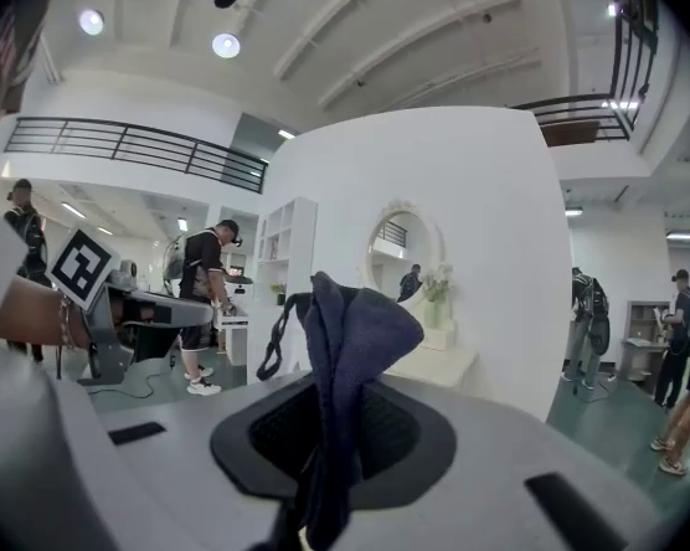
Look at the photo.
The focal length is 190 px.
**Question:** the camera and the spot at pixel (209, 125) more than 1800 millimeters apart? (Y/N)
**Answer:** Y

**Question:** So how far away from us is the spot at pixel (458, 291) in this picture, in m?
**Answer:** 0.887

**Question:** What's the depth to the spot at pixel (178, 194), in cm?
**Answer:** 246.4

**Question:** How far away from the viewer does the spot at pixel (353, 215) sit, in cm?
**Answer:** 151.3

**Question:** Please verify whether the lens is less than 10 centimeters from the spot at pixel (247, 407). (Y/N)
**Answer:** Y

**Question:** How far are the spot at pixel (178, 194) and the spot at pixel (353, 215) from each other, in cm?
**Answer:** 331.5

